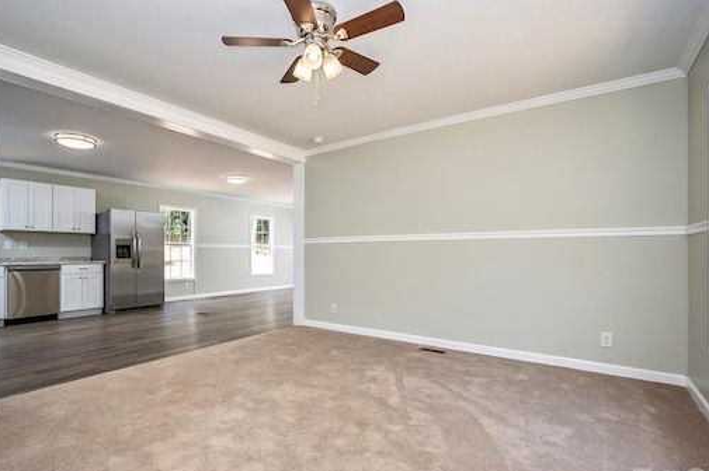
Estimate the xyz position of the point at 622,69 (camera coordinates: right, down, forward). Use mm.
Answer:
(2070, -1286, 3022)

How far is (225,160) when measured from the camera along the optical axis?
5544 mm

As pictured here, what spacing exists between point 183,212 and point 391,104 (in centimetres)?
617

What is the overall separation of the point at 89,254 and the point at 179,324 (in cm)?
291

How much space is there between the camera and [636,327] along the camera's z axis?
121 inches

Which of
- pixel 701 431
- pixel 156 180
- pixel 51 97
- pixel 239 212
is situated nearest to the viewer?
pixel 701 431

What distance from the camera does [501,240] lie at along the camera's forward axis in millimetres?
3696

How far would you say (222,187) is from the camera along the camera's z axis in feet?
25.3

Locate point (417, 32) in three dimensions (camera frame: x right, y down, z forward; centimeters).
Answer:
(40, -131, 243)

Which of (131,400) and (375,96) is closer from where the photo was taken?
(131,400)

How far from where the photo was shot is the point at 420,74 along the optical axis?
118 inches

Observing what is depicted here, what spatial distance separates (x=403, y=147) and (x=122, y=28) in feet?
9.63

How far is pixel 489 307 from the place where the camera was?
3.71m

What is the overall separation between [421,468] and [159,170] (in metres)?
6.20

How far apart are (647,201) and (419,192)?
6.53 feet

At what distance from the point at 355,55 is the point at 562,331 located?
294 centimetres

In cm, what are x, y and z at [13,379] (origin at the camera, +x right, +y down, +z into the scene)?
(-284, 120, 270)

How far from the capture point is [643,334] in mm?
3052

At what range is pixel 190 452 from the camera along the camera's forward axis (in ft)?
5.71

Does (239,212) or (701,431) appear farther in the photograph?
(239,212)

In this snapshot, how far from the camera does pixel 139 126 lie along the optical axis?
13.2ft

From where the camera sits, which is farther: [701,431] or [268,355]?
[268,355]

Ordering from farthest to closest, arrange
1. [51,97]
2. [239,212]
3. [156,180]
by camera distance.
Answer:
[239,212]
[156,180]
[51,97]
